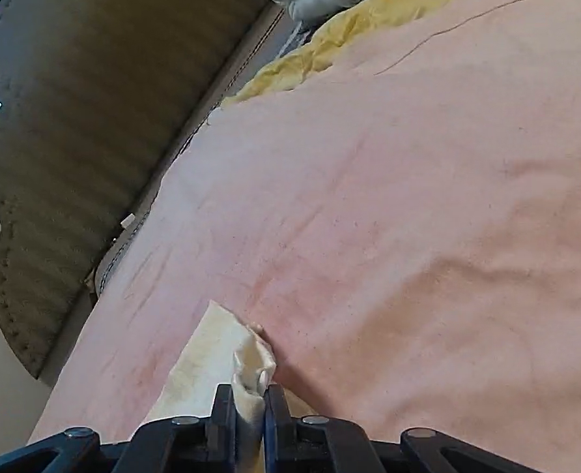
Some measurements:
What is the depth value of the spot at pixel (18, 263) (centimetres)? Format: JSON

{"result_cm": 138.1}

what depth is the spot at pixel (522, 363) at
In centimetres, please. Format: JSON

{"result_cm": 12.3}

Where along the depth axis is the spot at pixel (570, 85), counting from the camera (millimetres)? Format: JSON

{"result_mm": 165}

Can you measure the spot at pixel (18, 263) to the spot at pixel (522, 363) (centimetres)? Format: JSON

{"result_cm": 155.9}

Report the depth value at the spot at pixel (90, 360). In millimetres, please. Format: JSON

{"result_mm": 615}

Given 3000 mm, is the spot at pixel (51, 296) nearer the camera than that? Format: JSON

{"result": true}

